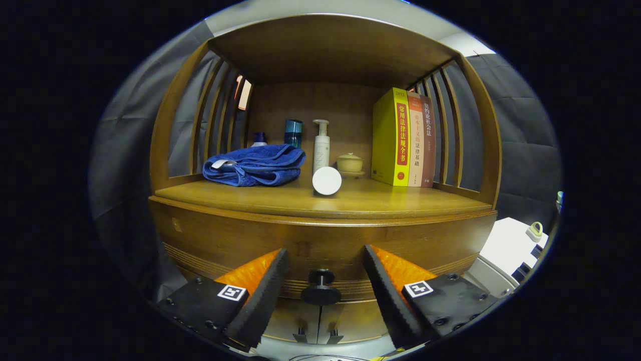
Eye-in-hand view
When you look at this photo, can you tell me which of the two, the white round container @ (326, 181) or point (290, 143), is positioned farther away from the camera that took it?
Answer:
point (290, 143)
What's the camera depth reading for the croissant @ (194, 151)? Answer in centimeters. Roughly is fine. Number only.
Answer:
not visible
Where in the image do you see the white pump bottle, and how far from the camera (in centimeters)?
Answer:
(321, 146), 52 cm
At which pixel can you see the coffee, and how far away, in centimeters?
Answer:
not found
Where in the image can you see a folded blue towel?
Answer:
(258, 165)
